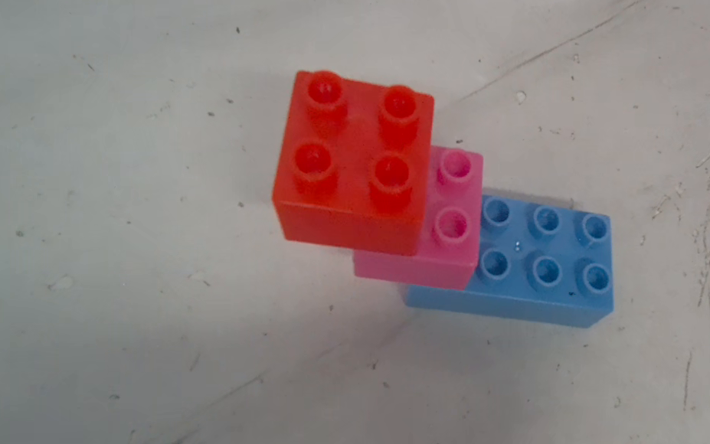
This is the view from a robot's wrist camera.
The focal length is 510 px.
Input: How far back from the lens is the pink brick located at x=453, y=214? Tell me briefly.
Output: The pink brick located at x=453, y=214 lies at roughly 5.1 inches from the camera.
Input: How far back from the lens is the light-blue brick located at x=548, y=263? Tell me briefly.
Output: The light-blue brick located at x=548, y=263 lies at roughly 5.8 inches from the camera.
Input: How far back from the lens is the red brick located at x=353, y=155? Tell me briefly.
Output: The red brick located at x=353, y=155 lies at roughly 4.7 inches from the camera.
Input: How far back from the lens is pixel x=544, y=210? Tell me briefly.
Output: Pixel x=544, y=210 lies at roughly 6.0 inches from the camera.
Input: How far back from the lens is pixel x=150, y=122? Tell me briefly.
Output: Pixel x=150, y=122 lies at roughly 7.5 inches from the camera.
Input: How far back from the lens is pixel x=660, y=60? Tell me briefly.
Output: Pixel x=660, y=60 lies at roughly 8.2 inches from the camera.
